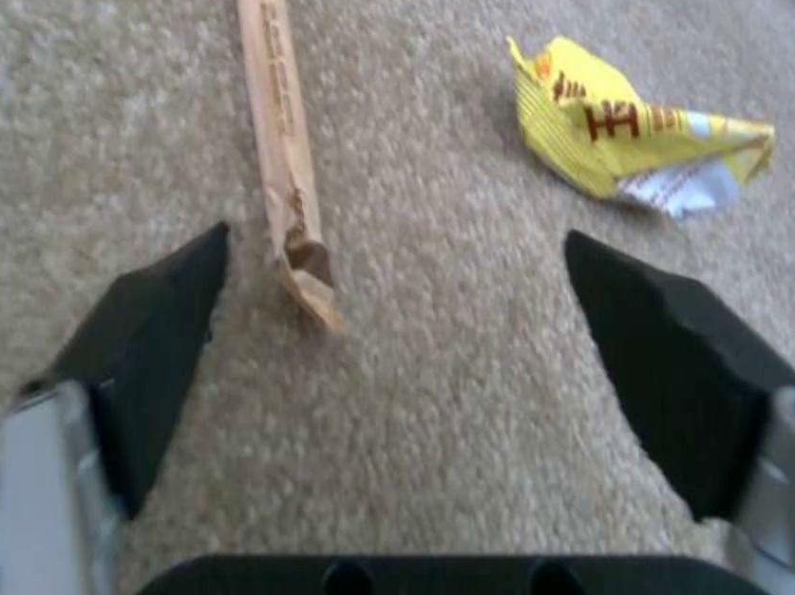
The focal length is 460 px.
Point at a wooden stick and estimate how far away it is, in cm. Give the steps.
Pixel: (278, 116)
Edge pixels: (254, 126), (305, 118)
Span in pixels = √((305 - 254)² + (126 - 118)²) = 52 px
Actual span ≈ 1.7 cm
Distance from the camera = focal length × actual span / span in pixels = 460 × 1.7 / 52 = 15.0 cm
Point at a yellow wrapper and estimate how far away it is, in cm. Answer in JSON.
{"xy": [629, 136], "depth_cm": 20.2}
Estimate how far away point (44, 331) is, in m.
0.106
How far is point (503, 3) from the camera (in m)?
0.237
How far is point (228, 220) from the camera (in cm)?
13.6
